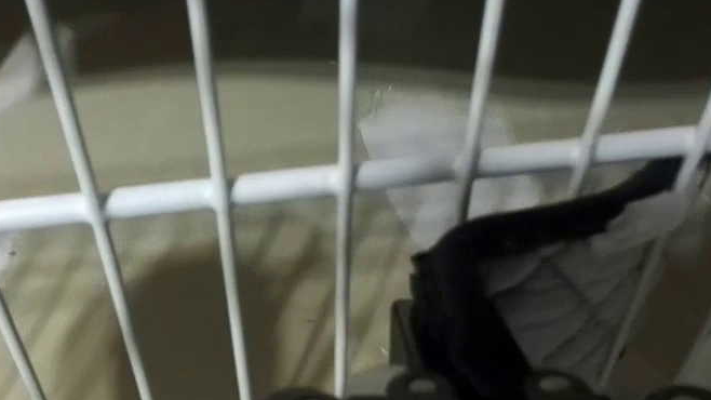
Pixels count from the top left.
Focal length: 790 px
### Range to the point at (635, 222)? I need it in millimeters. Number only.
169

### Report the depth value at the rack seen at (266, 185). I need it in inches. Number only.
6.1

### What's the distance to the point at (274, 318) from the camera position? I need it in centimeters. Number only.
50.5

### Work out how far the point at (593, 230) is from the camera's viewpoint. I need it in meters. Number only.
0.167

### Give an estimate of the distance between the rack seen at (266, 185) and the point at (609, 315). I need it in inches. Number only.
3.3

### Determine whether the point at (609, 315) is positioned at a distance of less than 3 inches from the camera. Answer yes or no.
No

